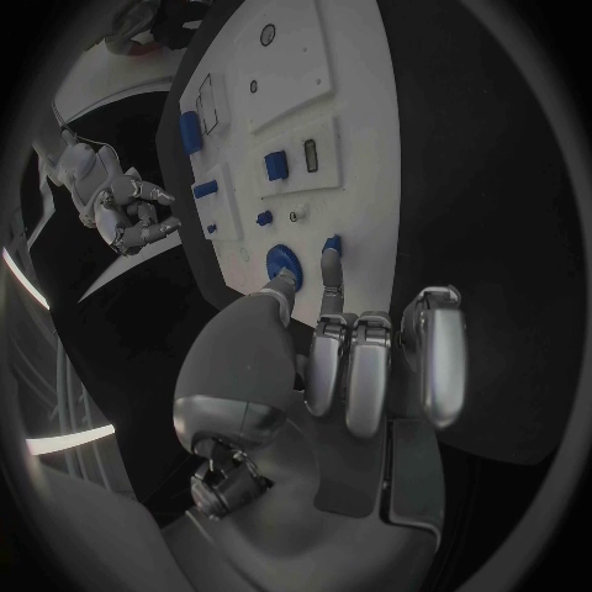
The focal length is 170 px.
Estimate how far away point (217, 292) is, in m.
0.49
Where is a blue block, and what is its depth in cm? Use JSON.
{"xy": [276, 163], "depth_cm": 13.6}
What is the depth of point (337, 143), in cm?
11.2
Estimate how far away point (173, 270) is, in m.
1.26
